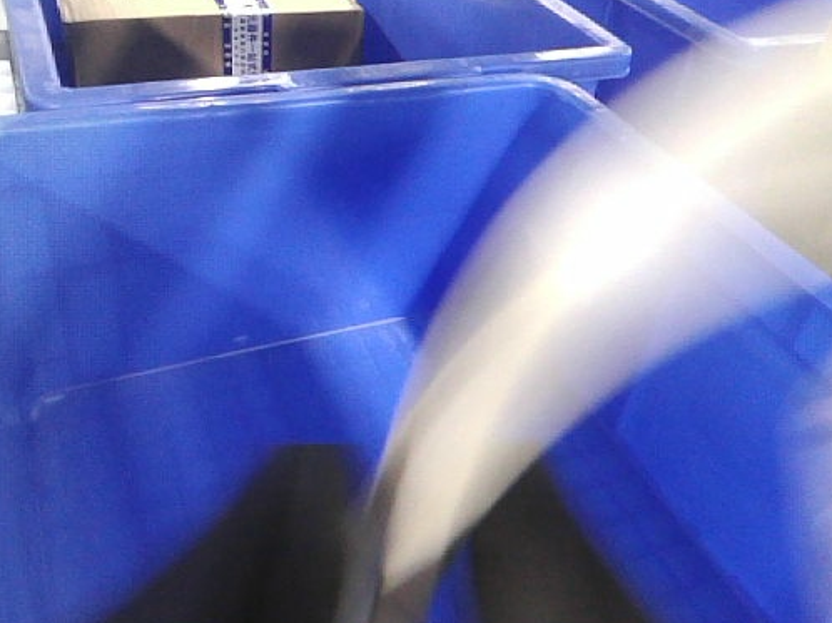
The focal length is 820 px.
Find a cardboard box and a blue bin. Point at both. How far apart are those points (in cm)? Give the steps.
Cardboard box: at (219, 14), depth ≈ 69.4 cm
Blue bin: at (450, 14), depth ≈ 69.2 cm
Difference in the image plane ≈ 19.3 cm
Depth difference = 69.4 - 69.2 = 0.2 cm
Total distance = √(difference in the image plane² + depth difference²) = √(19.3² + 0.2²) = 19.3 cm
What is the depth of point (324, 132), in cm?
43.8
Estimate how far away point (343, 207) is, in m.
0.469
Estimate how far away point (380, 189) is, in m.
0.473
